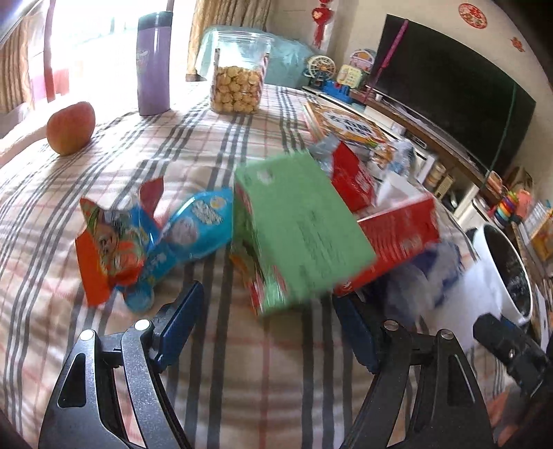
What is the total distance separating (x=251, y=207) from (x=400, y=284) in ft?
0.315

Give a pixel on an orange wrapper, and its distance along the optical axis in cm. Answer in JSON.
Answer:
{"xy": [111, 242], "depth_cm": 9.8}

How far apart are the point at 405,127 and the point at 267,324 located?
4.839ft

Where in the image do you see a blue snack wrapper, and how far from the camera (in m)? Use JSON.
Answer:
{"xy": [197, 225], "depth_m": 0.131}

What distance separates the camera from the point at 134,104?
1.103ft

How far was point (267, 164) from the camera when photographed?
0.072 meters

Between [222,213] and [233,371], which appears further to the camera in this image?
[222,213]

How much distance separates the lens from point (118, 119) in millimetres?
283

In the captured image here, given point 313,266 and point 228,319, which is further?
point 228,319

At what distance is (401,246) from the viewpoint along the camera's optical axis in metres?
0.099

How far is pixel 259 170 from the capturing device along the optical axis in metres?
0.070

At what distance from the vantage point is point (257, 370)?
0.100 metres

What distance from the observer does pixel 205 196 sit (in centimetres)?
14.5

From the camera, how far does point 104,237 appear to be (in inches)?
3.77

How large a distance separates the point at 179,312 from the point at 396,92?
1.730 meters

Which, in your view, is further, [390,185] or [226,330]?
[390,185]

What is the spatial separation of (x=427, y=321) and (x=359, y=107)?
159.6 cm

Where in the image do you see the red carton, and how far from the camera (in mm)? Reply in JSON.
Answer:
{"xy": [397, 238], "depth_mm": 98}

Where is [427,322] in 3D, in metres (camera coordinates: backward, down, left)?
(-0.126, 0.079, -0.134)

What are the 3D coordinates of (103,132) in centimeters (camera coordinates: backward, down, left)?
(-25.2, -15.9, 27.1)

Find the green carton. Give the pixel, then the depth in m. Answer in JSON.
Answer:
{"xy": [304, 235], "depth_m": 0.062}

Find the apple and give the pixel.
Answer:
(71, 128)
